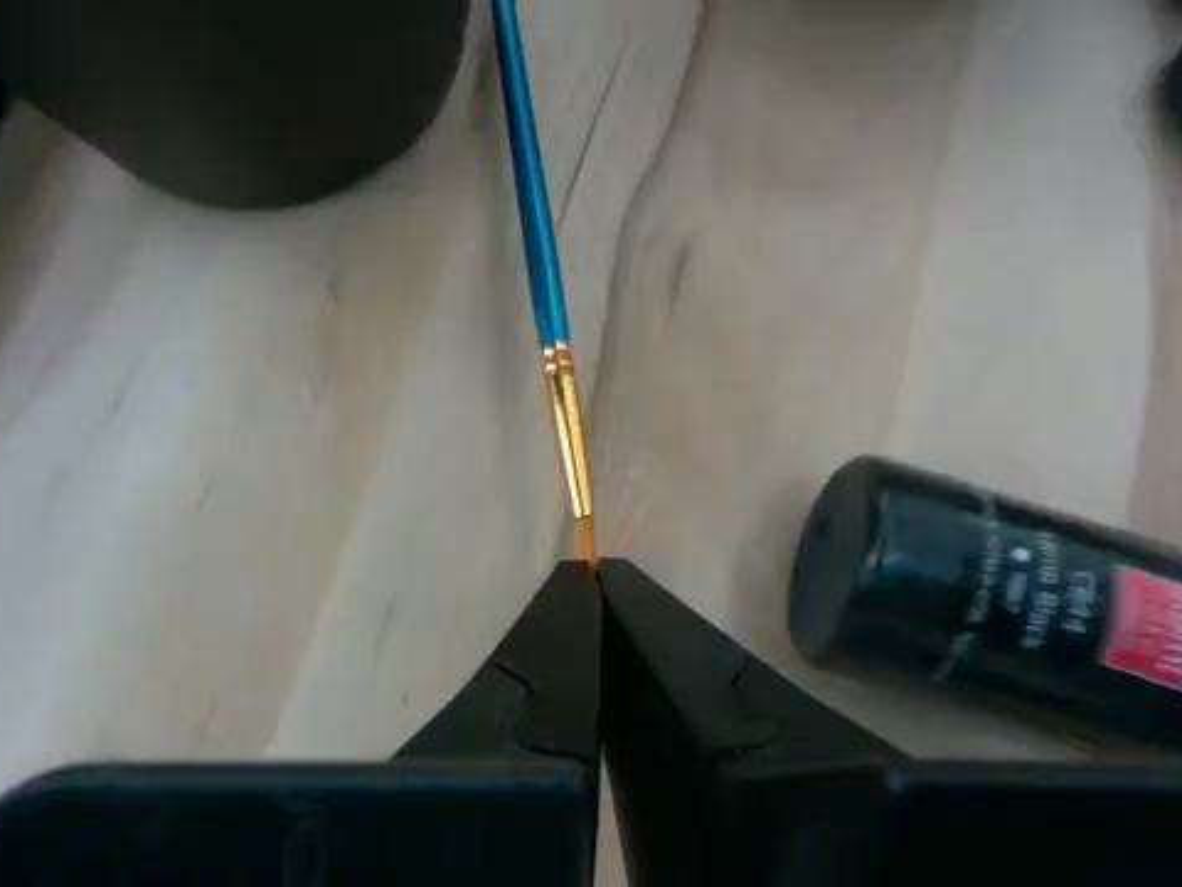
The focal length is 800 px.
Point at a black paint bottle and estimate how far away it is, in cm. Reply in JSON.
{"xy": [1045, 617], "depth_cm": 10.5}
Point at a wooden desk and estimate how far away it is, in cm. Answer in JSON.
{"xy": [171, 494], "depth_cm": 14.2}
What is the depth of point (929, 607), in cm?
10.7
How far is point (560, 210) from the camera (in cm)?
15.3
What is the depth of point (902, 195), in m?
0.153
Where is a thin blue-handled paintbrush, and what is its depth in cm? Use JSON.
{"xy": [525, 183], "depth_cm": 14.6}
